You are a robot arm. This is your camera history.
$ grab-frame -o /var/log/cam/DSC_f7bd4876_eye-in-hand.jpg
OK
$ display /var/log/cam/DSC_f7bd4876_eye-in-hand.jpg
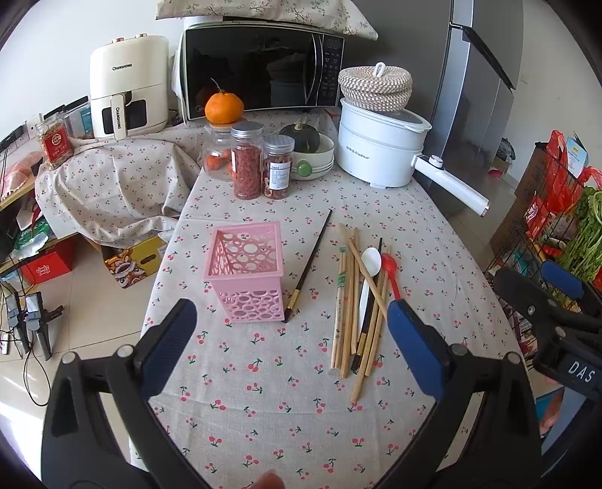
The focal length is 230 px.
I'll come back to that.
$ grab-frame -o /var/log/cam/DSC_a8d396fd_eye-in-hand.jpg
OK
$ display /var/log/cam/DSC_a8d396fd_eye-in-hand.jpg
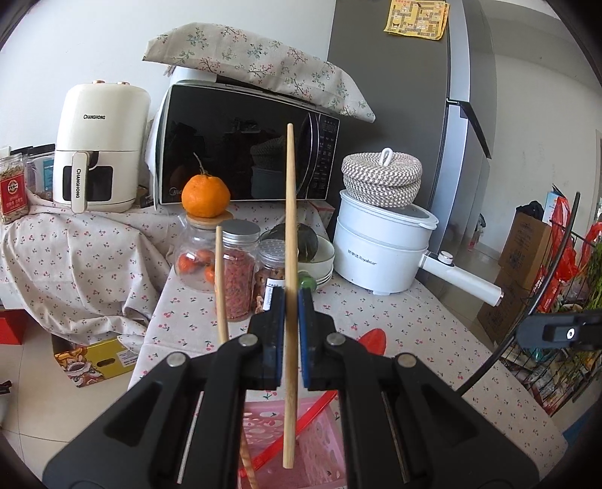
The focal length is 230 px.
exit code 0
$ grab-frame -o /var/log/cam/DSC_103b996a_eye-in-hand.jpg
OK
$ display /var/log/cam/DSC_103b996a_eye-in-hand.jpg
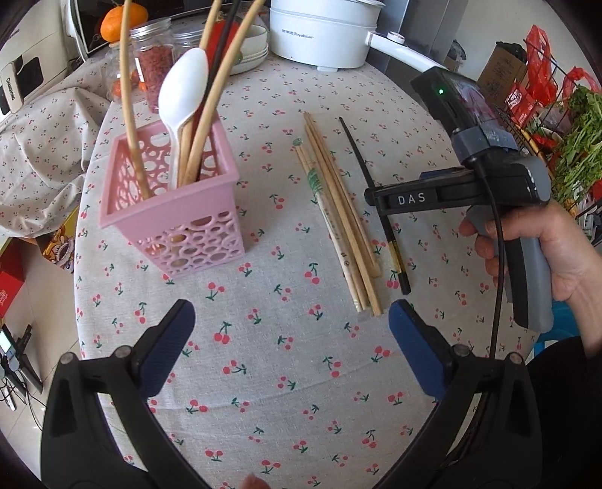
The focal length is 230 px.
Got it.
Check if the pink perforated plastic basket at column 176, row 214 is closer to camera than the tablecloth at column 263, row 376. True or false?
true
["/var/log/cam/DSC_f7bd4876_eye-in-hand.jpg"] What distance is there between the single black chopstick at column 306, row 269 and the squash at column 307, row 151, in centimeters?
27.6 centimeters
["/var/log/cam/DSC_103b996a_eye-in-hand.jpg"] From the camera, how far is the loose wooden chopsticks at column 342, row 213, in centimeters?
21.2 centimeters
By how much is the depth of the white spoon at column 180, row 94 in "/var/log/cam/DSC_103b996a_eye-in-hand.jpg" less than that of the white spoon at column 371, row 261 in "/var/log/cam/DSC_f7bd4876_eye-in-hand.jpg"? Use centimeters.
24.7 centimeters
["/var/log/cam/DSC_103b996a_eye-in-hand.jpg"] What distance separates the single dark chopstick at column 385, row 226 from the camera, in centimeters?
21.2 centimeters
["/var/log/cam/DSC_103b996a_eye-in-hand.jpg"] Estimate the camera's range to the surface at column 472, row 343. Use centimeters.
16.1 centimeters
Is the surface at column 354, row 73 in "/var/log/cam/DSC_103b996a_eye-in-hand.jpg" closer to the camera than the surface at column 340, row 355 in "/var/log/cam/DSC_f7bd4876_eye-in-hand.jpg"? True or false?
false
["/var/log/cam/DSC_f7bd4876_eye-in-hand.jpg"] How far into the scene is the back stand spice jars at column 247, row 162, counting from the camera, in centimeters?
39.8 centimeters
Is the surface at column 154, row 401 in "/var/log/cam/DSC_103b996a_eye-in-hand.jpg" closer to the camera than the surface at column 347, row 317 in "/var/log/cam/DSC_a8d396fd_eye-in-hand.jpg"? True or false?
true
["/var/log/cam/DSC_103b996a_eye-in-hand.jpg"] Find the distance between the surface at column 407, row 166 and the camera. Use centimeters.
26.4 centimeters
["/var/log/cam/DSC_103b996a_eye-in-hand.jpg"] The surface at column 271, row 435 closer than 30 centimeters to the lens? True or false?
true
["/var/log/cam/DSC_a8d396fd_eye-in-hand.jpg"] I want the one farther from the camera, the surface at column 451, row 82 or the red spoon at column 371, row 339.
the surface at column 451, row 82
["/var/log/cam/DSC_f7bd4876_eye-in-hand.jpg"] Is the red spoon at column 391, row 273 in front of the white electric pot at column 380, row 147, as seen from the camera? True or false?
true
